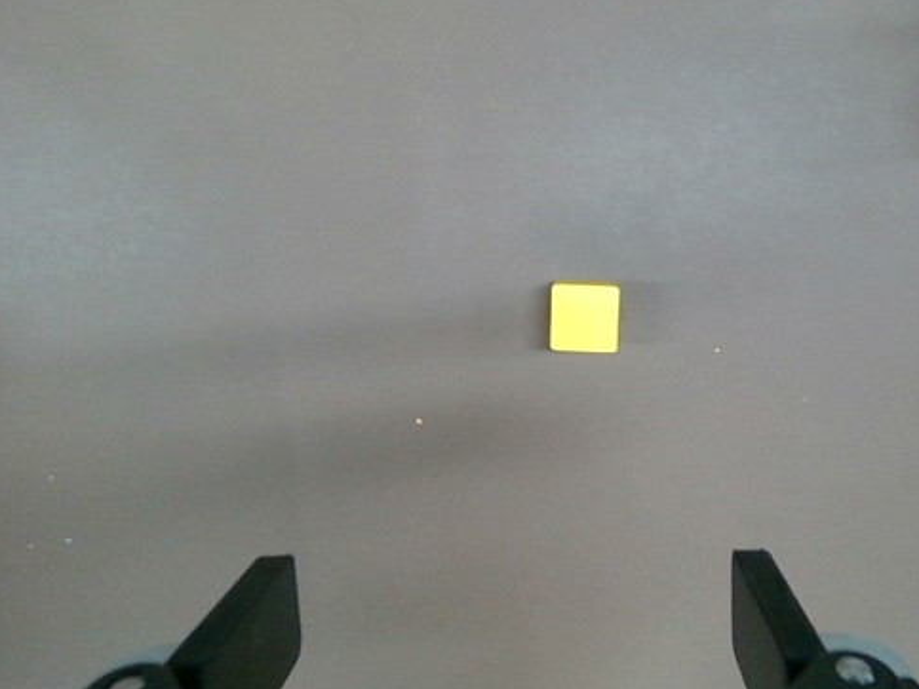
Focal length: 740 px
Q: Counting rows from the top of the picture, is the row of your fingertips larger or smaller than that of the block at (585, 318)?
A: Larger
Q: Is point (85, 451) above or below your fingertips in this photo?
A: Above
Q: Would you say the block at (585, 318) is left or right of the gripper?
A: Right
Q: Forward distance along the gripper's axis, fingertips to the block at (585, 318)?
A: About 0.379 metres
